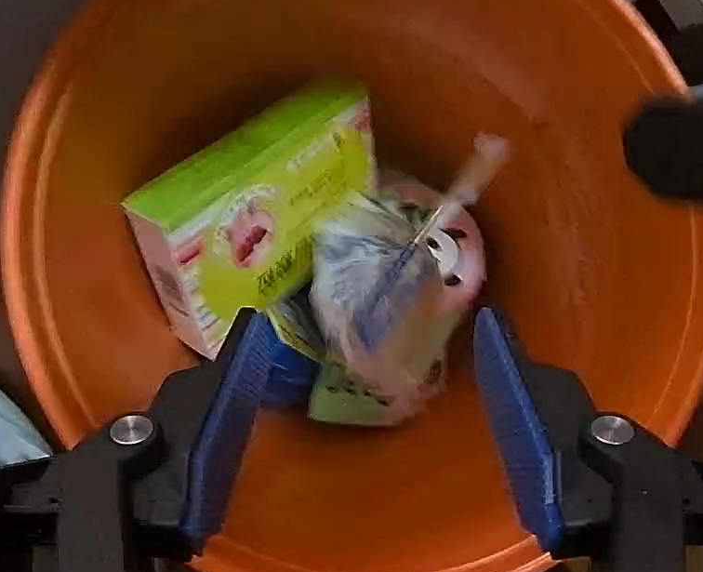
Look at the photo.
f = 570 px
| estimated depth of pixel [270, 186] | 0.255 meters |
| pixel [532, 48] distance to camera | 0.223 meters |
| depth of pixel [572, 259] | 0.280 meters |
